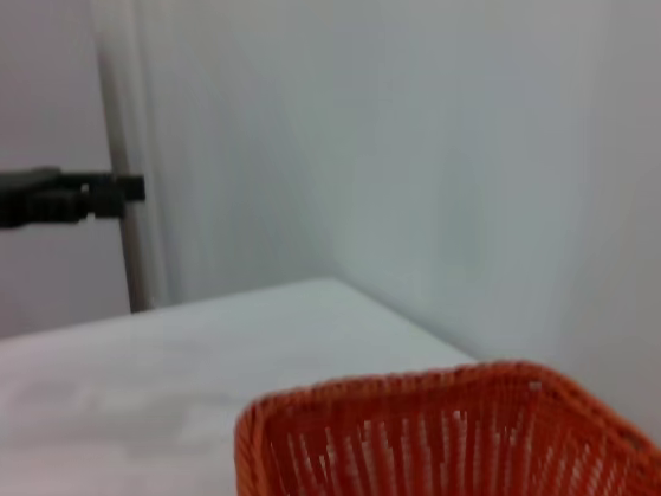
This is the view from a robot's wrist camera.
[INFO] measured depth of the surface at [278, 399]: 16.7 in
[INFO] the surface at [246, 322] z distance from camera: 32.4 in
[INFO] the surface at [645, 349] depth from viewpoint: 19.6 in
[INFO] the surface at [244, 162] distance from lens: 43.8 in
[INFO] the surface at [323, 62] camera distance: 33.3 in
[INFO] the surface at [244, 162] / the surface at [425, 75] distance: 19.3 in
[INFO] Distance (the surface at [278, 399], the surface at [143, 77]): 46.0 in
[INFO] range delta the surface at [143, 77] minus the surface at [425, 75]: 30.6 in
